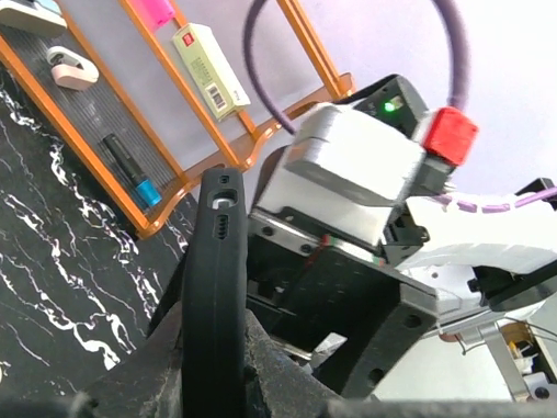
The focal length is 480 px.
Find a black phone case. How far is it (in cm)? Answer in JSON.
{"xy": [215, 258], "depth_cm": 10.1}
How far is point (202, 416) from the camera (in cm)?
8.7
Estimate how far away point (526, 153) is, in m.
0.687
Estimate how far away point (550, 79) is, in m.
0.631
